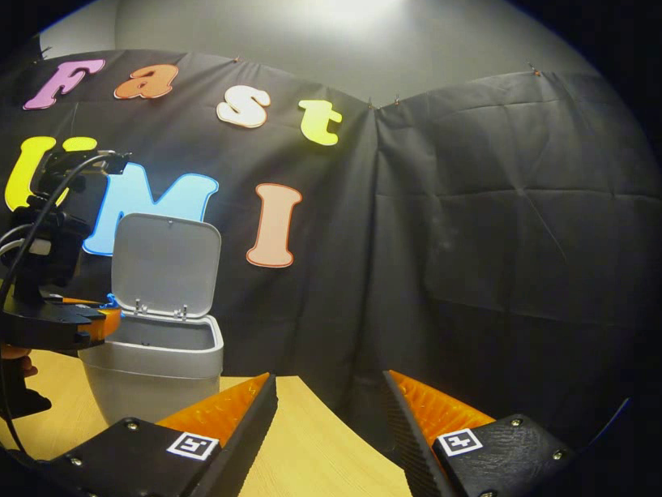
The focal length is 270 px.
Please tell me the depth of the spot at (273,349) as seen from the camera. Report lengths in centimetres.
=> About 77.5 centimetres.
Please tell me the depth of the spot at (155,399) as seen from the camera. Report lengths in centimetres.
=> About 21.4 centimetres.
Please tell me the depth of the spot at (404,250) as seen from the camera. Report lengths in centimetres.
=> About 91.5 centimetres.
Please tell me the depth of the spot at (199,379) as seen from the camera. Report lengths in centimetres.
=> About 26.5 centimetres.
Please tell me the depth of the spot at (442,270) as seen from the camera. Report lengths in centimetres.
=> About 79.3 centimetres.
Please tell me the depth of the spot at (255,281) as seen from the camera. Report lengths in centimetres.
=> About 75.4 centimetres.
